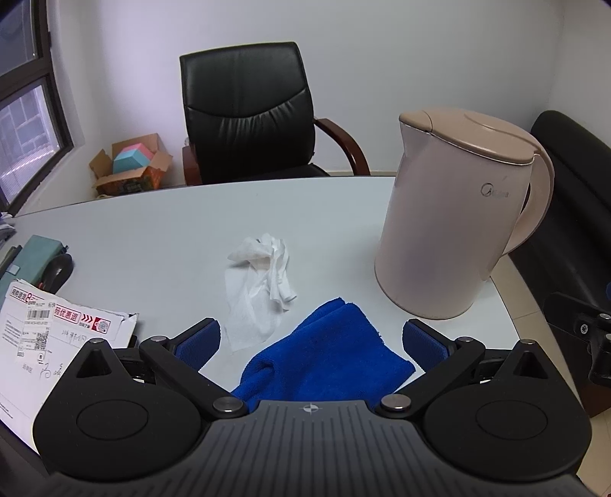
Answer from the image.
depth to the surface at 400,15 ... 1118 millimeters
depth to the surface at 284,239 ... 444 millimeters
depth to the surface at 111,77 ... 1112 millimeters
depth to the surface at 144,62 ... 1116 millimeters
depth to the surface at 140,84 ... 1202 millimeters
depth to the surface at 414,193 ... 266 millimeters
